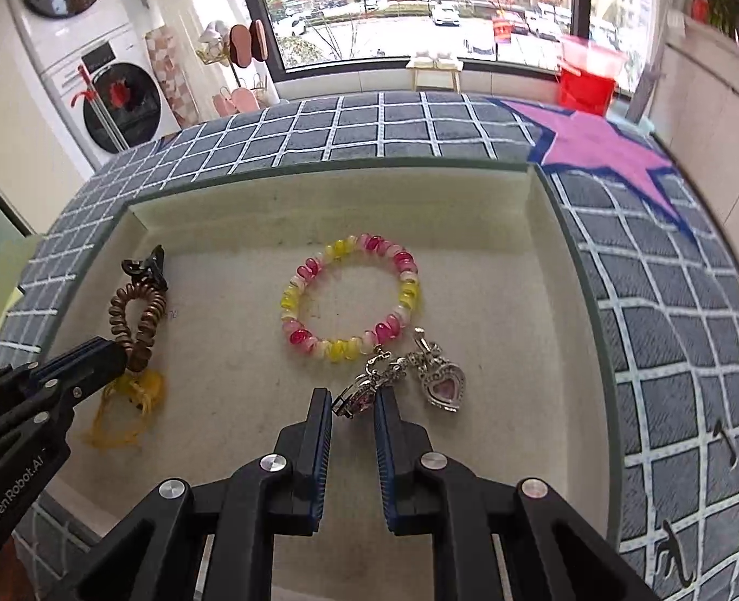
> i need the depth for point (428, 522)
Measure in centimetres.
6.2 cm.
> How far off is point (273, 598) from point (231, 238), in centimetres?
20.0 cm.
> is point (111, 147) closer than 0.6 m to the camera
No.
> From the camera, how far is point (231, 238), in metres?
0.199 m.
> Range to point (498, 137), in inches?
9.5 in.
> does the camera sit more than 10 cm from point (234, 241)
Yes.
